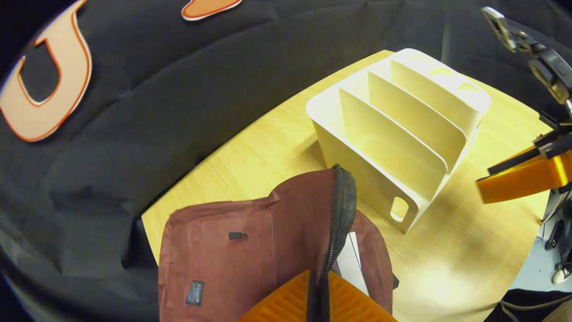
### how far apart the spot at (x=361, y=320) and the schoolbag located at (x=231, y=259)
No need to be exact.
I'd say 30 cm.

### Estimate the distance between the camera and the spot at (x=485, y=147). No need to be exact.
It's roughly 38 cm from the lens.

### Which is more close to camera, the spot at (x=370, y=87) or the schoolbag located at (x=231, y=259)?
The closer one is the schoolbag located at (x=231, y=259).

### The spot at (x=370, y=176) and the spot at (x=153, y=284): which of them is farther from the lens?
It's the spot at (x=153, y=284).

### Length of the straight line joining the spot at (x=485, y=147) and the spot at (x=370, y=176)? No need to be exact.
roughly 37 cm

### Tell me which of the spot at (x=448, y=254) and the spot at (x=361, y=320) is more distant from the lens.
The spot at (x=448, y=254) lies farther out.

